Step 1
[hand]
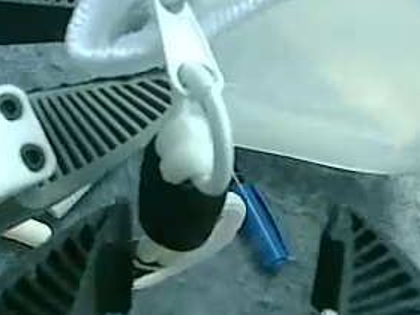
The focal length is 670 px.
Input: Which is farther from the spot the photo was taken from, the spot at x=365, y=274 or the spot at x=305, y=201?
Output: the spot at x=305, y=201
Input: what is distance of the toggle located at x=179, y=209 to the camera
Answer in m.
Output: around 0.153 metres
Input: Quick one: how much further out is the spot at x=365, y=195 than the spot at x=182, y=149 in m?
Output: around 0.193 metres
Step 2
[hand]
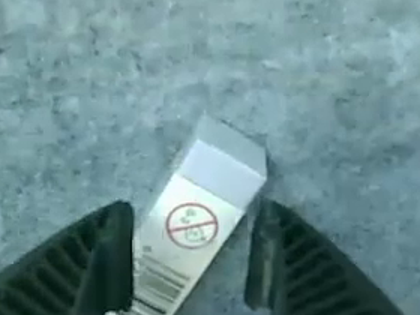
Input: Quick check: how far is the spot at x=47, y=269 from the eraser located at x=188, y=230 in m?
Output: around 0.030 metres
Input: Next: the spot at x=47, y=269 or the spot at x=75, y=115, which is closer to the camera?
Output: the spot at x=47, y=269
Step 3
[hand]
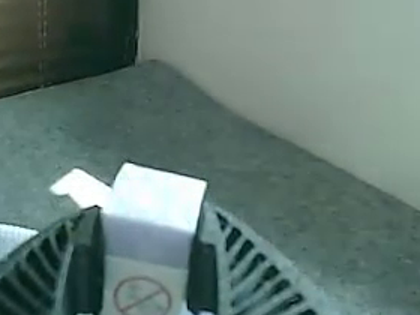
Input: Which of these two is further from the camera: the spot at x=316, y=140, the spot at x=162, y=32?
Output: the spot at x=162, y=32
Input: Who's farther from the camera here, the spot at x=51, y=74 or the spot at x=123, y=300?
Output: the spot at x=51, y=74
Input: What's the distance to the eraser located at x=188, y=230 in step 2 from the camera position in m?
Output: around 0.129 metres
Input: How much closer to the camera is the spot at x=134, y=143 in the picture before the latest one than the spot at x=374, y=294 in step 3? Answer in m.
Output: 0.293 metres
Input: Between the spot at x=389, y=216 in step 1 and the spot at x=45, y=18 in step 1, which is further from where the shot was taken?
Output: the spot at x=389, y=216 in step 1
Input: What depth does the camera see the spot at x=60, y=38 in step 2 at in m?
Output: around 0.132 metres
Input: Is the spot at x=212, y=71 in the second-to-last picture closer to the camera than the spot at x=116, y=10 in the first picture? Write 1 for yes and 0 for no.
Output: 1
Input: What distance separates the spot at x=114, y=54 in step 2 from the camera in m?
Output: around 0.133 metres
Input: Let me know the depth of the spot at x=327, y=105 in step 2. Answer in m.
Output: around 0.135 metres
